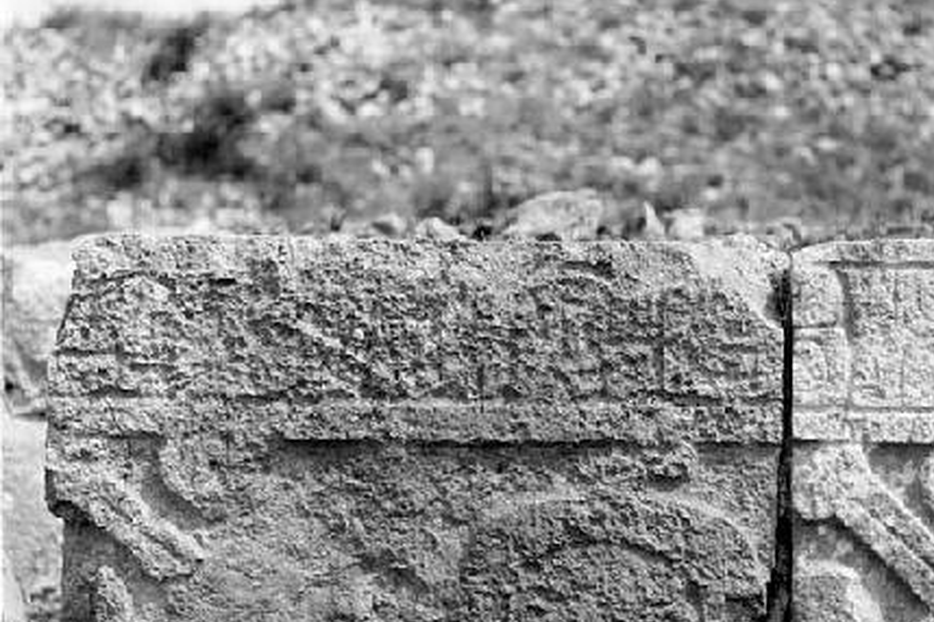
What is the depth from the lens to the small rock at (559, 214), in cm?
439.5
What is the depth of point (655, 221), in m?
4.29
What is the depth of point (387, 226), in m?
4.70
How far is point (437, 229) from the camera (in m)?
3.58
